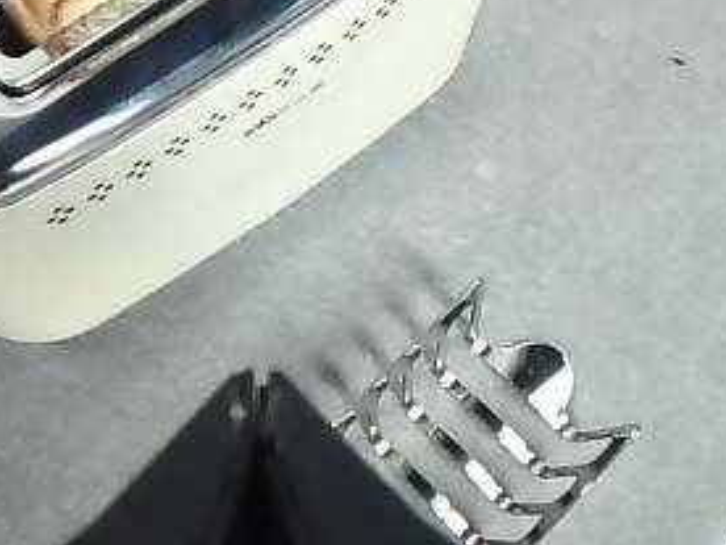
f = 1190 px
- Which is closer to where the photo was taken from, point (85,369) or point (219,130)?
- Point (219,130)
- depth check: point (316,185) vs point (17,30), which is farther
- Point (316,185)
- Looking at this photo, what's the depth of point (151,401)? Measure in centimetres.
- 47.9 centimetres
